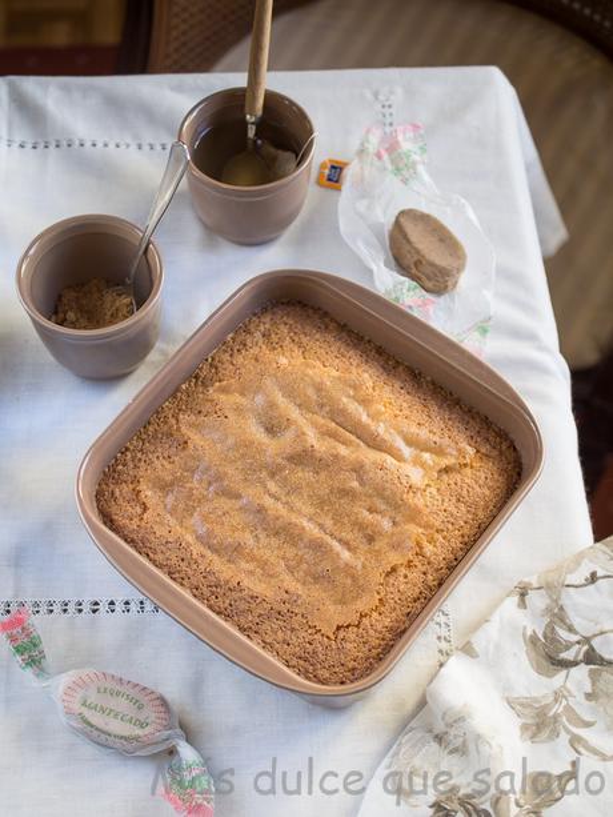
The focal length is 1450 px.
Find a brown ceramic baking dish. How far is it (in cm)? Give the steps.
Pixel: (384, 335)
Edges: (144, 591), (448, 339)
Size in the image = √((448 - 144)² + (591 - 339)²) = 395 px
True size ≈ 21.2 cm
Depth = focal length · true size / size in the image = 1450 · 21.2 / 395 = 77.8 cm
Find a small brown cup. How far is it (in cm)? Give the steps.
Pixel: (81, 265)
Edges: (67, 219), (119, 375)
Size in the image = √((119 - 67)² + (375 - 219)²) = 164 px
True size ≈ 8.9 cm
Depth = focal length · true size / size in the image = 1450 · 8.9 / 164 = 78.7 cm
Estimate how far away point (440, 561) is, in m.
0.741
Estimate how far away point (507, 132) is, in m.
0.902
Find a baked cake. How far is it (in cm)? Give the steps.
Pixel: (309, 491)
Edges: (105, 471), (497, 511)
Size in the image = √((497 - 105)² + (511 - 471)²) = 394 px
True size ≈ 20.5 cm
Depth = focal length · true size / size in the image = 1450 · 20.5 / 394 = 75.4 cm
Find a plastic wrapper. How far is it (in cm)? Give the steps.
Pixel: (376, 215)
Edges: (363, 140), (483, 348)
Size in the image = √((483 - 363)² + (348 - 140)²) = 240 px
True size ≈ 14.3 cm
Depth = focal length · true size / size in the image = 1450 · 14.3 / 240 = 86.4 cm
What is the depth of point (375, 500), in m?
0.749
